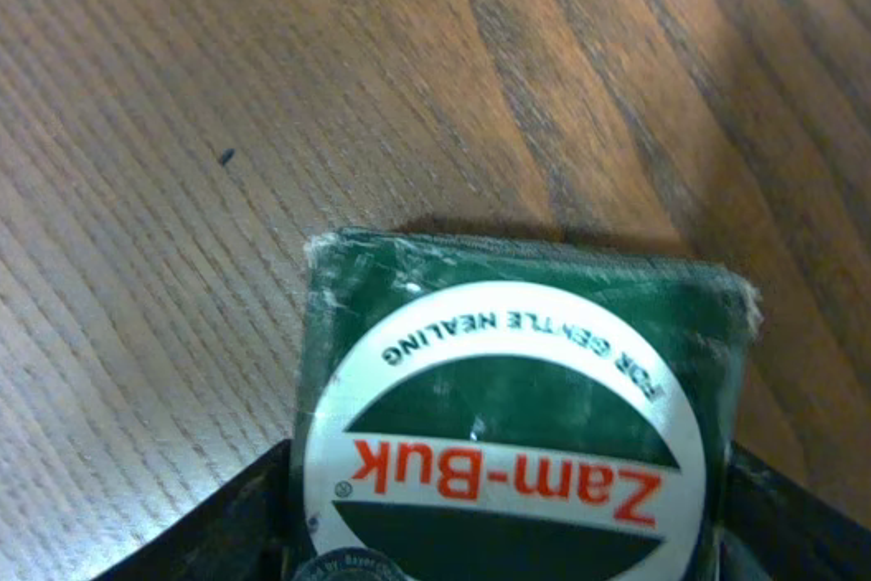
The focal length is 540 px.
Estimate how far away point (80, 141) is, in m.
0.098
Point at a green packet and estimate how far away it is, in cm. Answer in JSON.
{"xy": [522, 377], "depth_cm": 7.3}
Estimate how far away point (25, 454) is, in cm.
9.9
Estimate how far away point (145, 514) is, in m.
0.098
